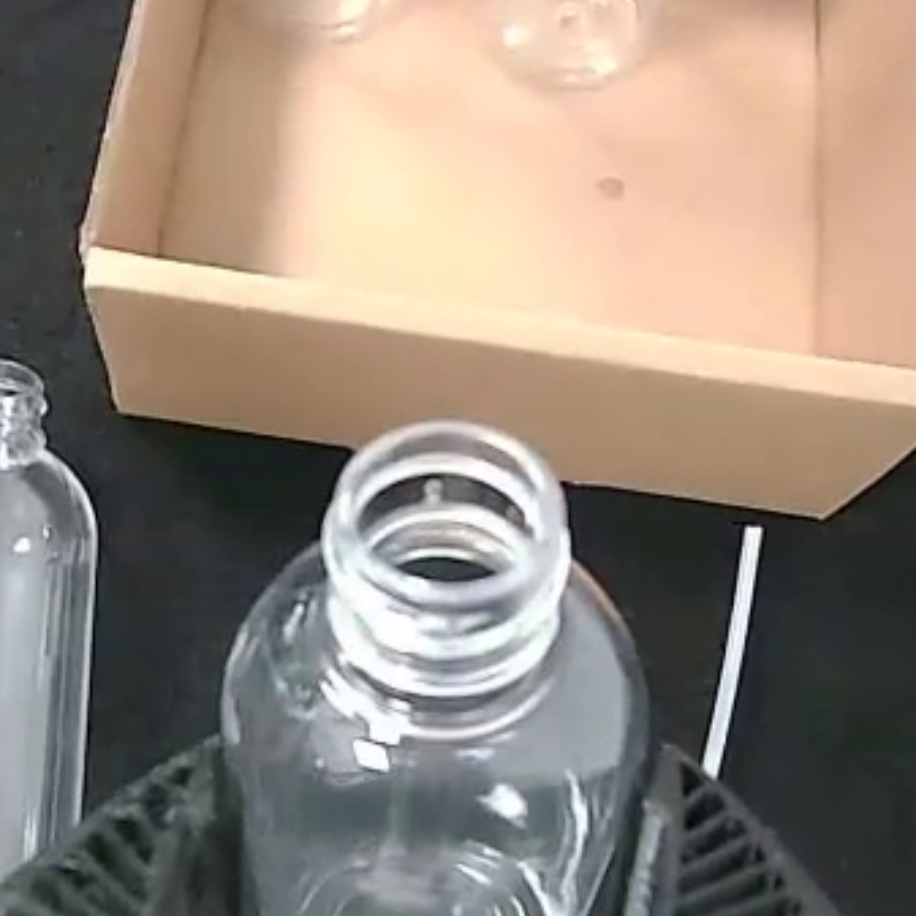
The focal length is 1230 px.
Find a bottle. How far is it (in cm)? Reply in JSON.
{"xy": [438, 694], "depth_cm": 11.0}
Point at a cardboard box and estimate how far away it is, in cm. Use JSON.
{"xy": [675, 273], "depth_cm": 26.1}
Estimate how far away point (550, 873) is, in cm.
12.5
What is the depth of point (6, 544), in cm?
21.6
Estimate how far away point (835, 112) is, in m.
0.266
